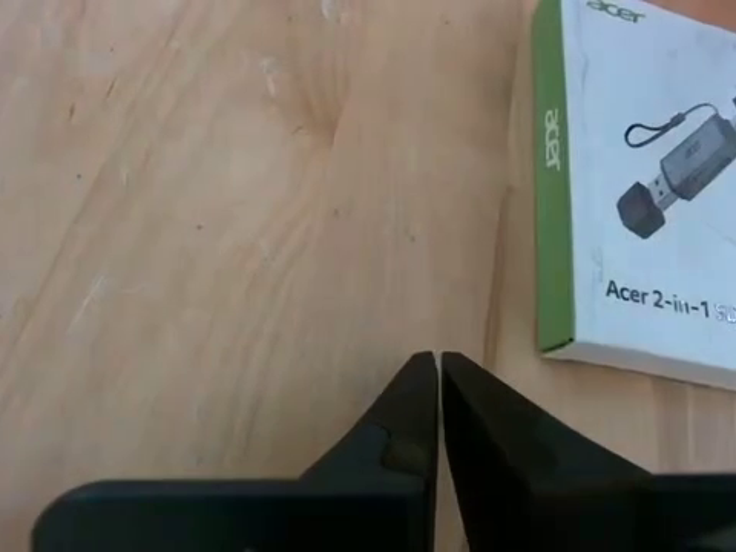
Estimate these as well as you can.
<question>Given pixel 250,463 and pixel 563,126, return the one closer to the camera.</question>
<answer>Pixel 250,463.</answer>
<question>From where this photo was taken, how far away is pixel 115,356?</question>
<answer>99mm.</answer>
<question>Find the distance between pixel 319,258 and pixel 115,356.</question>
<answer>46mm.</answer>
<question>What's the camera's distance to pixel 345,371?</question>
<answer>107mm.</answer>
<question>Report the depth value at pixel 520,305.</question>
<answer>121mm.</answer>
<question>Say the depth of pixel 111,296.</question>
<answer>103mm.</answer>
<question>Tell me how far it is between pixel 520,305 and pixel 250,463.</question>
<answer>71mm.</answer>
